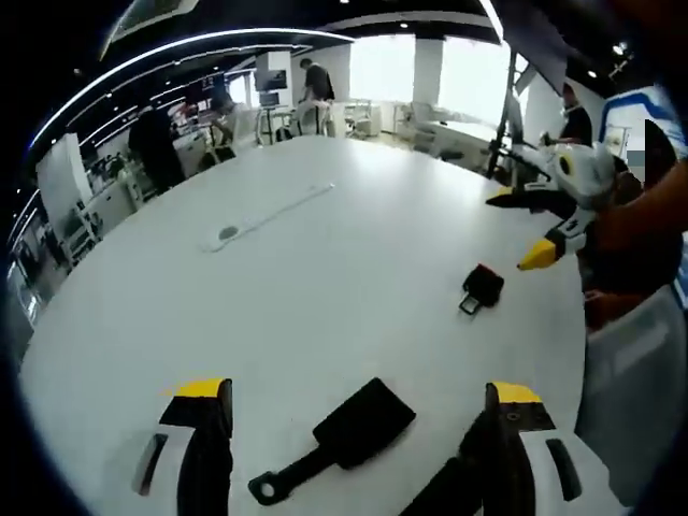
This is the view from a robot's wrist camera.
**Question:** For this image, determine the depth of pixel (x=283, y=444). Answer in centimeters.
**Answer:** 15.4

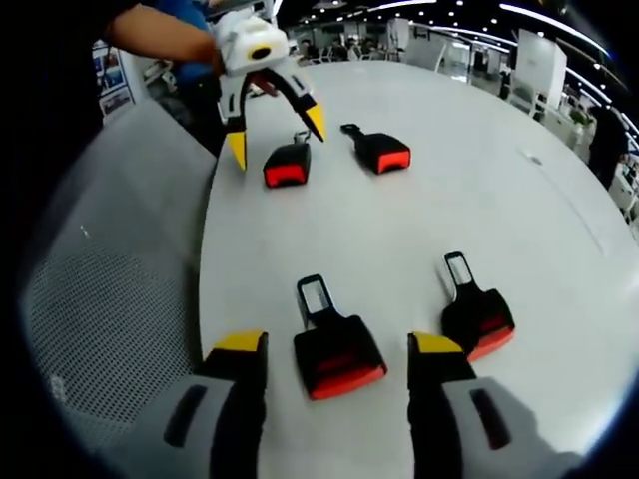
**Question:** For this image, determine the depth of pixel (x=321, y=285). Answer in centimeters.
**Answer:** 15.7

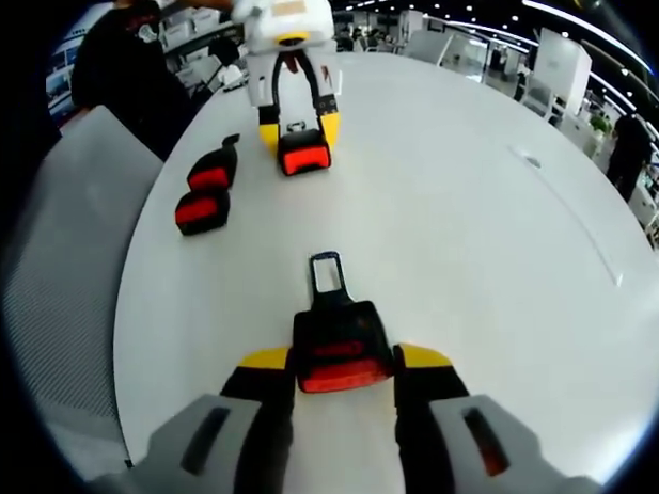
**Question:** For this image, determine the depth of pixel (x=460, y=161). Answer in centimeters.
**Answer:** 23.9

